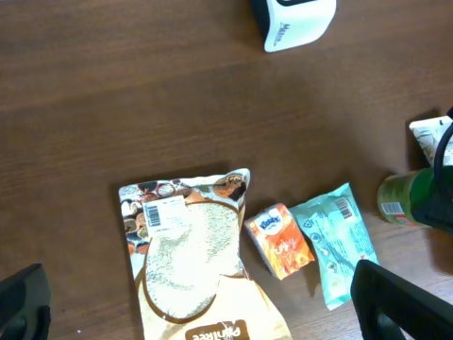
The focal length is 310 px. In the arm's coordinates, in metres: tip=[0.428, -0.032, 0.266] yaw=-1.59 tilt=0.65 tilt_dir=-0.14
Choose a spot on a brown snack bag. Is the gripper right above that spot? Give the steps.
Brown snack bag: pixel (187, 255)
Spot straight below the gripper: (180, 243)
Offset right in the image ≈ 0.008 m
Offset up in the image ≈ -0.013 m
Image right, in the arm's axes = (cos(yaw), sin(yaw)) = (cos(-1.59), sin(-1.59)) = (-0.019, -1.000)
Image up, in the arm's axes = (-sin(yaw), cos(yaw)) = (1.000, -0.019)
Move = offset right · image right + offset up · image up = 0.008 · (-0.019, -1.000) + (-0.013) · (1.000, -0.019) = (-0.013, -0.008) m
Target = tip + move = (0.428, -0.032) + (-0.013, -0.008) = (0.415, -0.040) m
Length of the move = √((-0.013)² + (-0.008)²) = 0.015 m
Lined up (within 0.02 m)? 0.015 < 0.02, so yes
